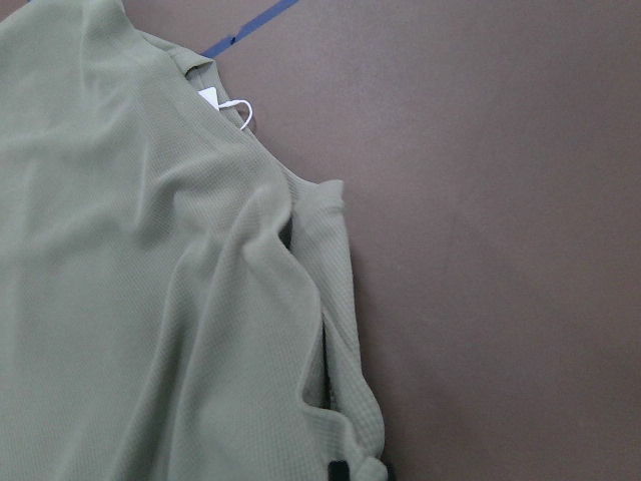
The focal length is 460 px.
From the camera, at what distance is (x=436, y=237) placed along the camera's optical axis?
0.273 meters

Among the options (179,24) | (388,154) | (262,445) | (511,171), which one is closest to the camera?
(262,445)

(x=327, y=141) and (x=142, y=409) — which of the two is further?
(x=327, y=141)

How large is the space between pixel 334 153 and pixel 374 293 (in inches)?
3.82

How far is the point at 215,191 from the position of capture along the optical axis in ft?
1.012

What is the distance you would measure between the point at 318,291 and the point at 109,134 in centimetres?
21.3

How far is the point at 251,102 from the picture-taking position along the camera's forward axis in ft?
1.088

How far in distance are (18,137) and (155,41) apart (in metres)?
0.134

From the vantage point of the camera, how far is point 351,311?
0.234m

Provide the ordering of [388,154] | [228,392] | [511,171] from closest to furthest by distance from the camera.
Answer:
[228,392] < [511,171] < [388,154]

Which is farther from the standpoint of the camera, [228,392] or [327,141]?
[327,141]

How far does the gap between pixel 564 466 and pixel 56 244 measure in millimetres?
339

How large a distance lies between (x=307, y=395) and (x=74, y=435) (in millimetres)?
163

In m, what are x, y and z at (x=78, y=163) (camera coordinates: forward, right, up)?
(0.343, -0.180, 0.056)

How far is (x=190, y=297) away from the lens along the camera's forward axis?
0.285 metres

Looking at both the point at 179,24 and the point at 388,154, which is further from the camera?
the point at 179,24

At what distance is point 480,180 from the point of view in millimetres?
278

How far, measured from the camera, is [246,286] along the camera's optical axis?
0.868 feet

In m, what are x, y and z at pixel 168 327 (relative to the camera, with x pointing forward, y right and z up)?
(0.279, -0.092, -0.053)

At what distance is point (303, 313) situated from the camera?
0.789ft

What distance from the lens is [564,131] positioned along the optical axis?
0.904 ft

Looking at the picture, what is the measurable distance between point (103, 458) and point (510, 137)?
0.310 metres

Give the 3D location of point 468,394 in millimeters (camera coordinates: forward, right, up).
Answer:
(245, 78, -82)
